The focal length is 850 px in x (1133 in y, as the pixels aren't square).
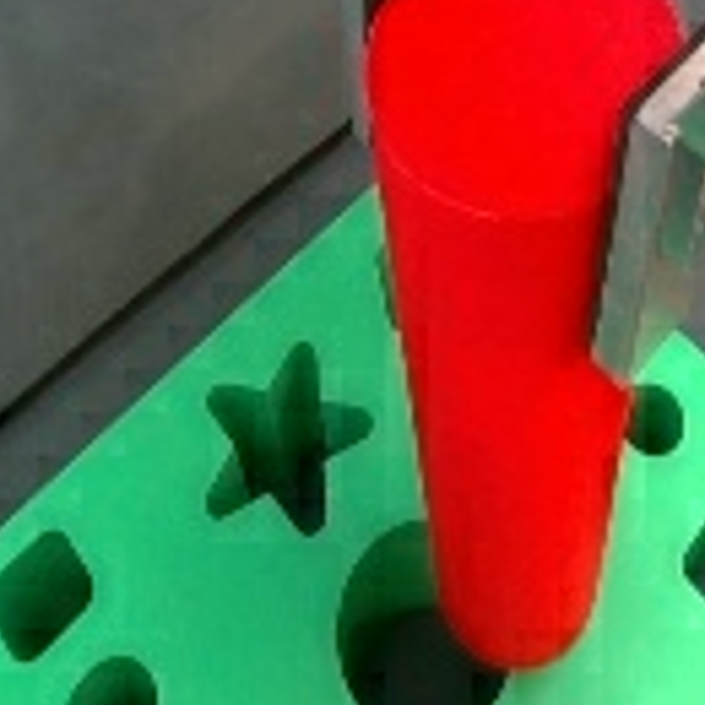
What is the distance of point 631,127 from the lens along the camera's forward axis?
109 mm

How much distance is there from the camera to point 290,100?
0.400m

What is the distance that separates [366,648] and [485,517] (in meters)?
0.125

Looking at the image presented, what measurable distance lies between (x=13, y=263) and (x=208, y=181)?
0.272ft

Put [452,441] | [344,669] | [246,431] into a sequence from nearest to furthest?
1. [452,441]
2. [344,669]
3. [246,431]

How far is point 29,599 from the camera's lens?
0.935 feet

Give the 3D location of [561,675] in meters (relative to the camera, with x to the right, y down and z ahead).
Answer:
(0.061, 0.070, 0.239)

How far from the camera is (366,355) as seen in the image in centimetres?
29.7

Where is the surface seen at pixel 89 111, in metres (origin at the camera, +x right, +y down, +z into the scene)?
(-0.106, -0.074, 0.364)

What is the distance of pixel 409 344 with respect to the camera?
0.155 meters

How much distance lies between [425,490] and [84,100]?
0.765 feet

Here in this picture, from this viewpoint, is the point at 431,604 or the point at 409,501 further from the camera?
the point at 431,604

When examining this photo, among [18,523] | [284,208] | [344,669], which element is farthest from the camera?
[284,208]

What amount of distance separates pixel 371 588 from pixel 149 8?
0.213 m

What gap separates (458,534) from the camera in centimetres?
18.8

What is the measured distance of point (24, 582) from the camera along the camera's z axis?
0.924 feet

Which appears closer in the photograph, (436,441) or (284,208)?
(436,441)

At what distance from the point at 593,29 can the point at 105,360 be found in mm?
279

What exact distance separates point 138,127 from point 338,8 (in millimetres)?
104

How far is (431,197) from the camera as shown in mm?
121

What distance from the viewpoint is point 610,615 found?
0.807 ft

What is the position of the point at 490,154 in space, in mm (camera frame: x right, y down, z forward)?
(20, -21, 121)

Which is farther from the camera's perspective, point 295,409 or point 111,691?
point 295,409
